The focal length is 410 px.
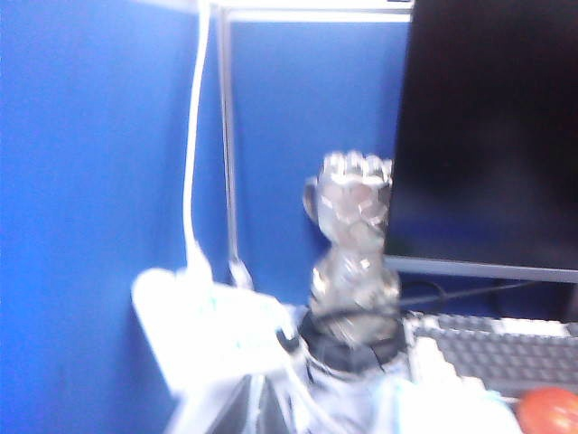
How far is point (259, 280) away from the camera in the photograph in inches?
26.60

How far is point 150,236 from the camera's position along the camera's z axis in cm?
38.6

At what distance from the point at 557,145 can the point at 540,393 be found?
256 mm

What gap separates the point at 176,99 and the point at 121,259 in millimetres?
181

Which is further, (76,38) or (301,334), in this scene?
(301,334)

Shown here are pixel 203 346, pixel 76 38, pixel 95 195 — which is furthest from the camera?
pixel 203 346

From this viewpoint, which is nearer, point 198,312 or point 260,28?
point 198,312

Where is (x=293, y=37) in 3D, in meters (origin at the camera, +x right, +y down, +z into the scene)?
(-0.005, -0.234, 0.534)

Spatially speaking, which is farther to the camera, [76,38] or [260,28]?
[260,28]

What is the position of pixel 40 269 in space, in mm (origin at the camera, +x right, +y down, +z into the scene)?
(-156, 31, 250)

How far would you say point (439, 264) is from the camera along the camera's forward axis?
457 millimetres

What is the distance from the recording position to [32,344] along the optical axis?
24.8cm

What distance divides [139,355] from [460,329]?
41.0cm

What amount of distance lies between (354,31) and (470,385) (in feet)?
1.485

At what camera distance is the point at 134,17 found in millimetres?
336

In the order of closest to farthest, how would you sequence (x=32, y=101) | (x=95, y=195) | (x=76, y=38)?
(x=32, y=101) < (x=76, y=38) < (x=95, y=195)

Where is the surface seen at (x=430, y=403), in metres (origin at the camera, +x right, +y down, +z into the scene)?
(0.145, 0.202, 0.449)

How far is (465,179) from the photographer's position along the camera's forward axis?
1.372 ft

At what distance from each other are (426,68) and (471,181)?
12.2 centimetres

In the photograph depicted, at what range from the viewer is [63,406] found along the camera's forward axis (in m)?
0.279

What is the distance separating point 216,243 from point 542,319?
1.605ft

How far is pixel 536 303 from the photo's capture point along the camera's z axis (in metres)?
0.600

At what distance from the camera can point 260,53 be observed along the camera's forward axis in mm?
547
